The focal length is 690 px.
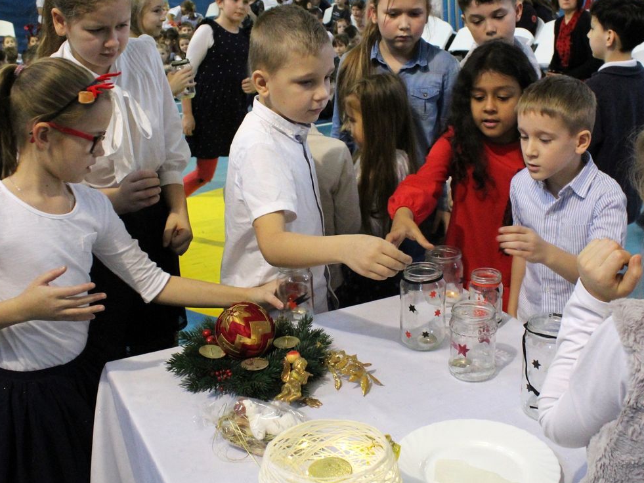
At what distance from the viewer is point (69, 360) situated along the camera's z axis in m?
1.63

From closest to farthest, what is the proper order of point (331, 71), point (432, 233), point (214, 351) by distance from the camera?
point (214, 351) < point (331, 71) < point (432, 233)

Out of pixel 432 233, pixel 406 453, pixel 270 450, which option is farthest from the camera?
pixel 432 233

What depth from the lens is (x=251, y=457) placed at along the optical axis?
1.20 metres

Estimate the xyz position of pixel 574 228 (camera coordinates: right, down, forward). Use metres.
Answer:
(0.67, -0.04, 1.84)

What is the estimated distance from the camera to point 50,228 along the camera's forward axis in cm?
154

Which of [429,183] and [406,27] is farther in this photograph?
[406,27]

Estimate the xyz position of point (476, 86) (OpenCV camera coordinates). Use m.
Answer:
(0.46, -0.47, 2.07)

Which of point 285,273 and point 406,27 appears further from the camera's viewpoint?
point 406,27

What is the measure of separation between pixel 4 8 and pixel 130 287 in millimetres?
12614

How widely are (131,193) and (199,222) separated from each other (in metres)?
3.12

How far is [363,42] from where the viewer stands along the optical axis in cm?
284

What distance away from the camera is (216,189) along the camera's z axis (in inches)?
233

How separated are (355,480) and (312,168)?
114 cm

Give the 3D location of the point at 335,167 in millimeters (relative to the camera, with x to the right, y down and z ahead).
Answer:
(43, -233, 2164)

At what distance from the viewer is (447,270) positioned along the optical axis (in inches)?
67.1

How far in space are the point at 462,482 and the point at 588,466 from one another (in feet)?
0.79

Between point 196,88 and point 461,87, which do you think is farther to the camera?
point 196,88

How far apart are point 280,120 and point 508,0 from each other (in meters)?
1.54

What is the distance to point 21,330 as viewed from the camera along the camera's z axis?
156 centimetres

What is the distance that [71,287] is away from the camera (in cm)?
141

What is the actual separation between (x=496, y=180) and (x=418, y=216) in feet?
0.97

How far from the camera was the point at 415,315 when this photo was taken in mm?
1562
